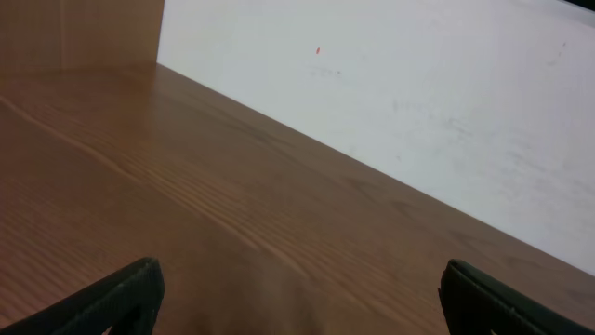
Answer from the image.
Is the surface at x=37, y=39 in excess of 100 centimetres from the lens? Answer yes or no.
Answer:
No
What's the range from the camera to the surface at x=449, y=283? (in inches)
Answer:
I'd estimate 3.6 inches.
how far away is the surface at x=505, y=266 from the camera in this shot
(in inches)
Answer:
I'd estimate 19.1 inches.
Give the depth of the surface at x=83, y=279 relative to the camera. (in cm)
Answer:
I'd estimate 24.3 centimetres.
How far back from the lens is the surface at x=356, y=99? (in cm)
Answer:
Maybe 58.7 centimetres.
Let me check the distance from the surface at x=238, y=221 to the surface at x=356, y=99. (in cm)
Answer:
Somewhere around 35.2 centimetres.
